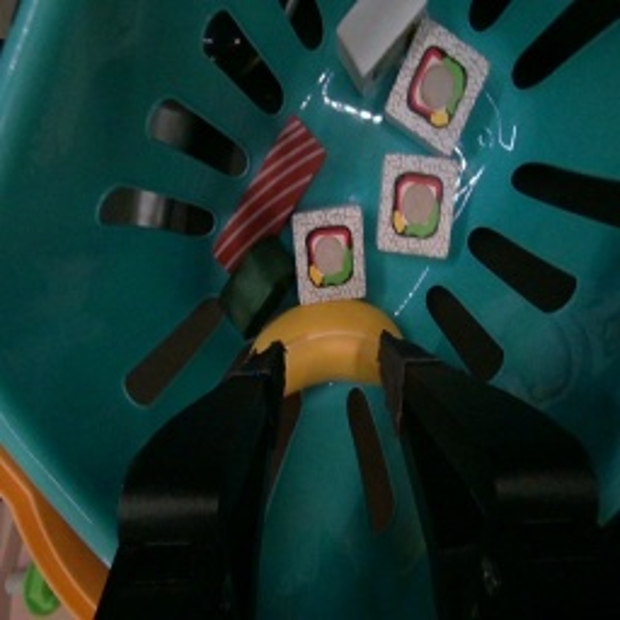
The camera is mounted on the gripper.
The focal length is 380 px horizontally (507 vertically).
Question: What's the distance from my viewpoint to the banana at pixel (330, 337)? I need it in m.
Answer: ~0.195 m

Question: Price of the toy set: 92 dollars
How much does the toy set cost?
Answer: The toy set costs 92 dollars.

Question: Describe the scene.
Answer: A black two-fingered gripper reaches into a teal plastic container with slots in it. Inside are a yellow curved object, a red striped piece, a dark green piece, a pale block and three small blocks with matching colourful pictures. Part of something orange shows at the lower left.

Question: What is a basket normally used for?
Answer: Holding or carrying things

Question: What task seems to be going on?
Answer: Gripping a yellow curved object

